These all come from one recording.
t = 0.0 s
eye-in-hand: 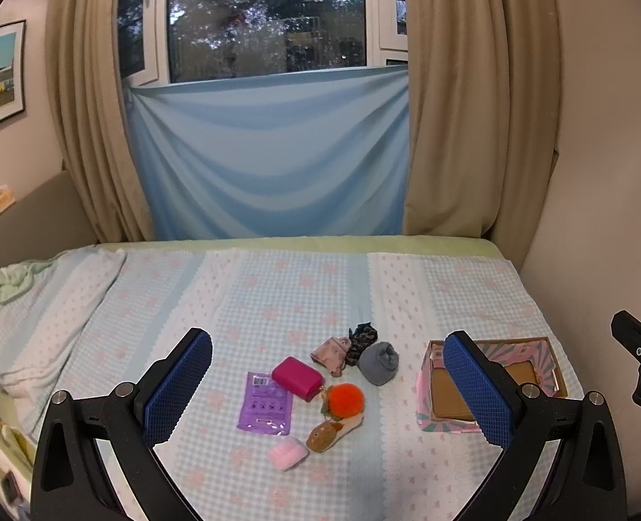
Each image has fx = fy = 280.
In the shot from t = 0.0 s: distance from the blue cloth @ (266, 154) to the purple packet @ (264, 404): 87.7 cm.
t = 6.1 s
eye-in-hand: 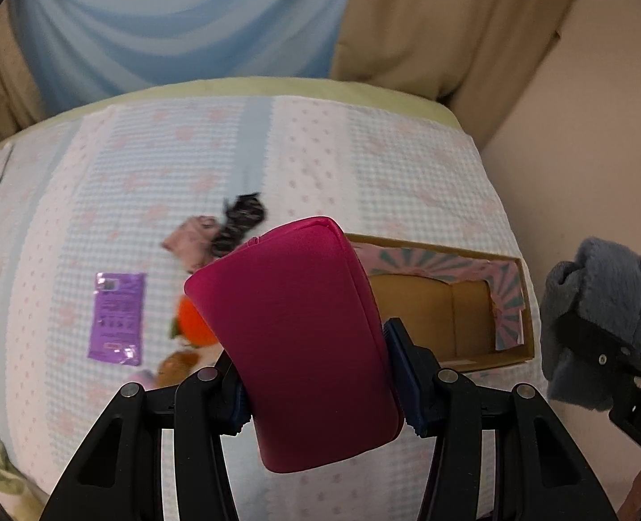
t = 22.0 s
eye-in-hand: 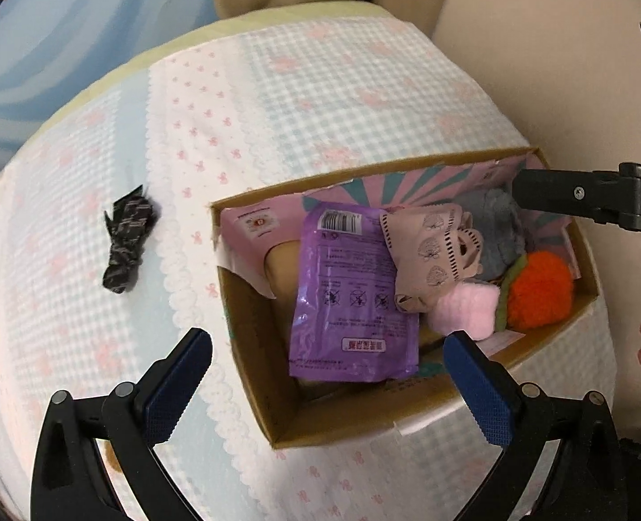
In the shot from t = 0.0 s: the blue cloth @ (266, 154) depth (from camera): 101.7 cm.
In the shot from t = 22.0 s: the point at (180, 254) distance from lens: 24.6 cm.
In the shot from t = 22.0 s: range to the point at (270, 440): 12.2 cm.
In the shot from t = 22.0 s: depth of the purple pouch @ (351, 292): 17.5 cm.
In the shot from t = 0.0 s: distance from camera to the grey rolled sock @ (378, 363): 55.6 cm.
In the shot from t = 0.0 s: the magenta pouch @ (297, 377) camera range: 54.7 cm.
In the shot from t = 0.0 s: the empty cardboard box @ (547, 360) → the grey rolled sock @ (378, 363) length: 42.1 cm.
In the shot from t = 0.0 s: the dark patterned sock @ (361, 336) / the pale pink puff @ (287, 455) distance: 32.7 cm.
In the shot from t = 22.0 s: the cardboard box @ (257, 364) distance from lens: 14.8 cm.
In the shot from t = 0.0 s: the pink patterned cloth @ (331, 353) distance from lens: 61.0 cm.
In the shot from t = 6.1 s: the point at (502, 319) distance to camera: 38.8 cm.
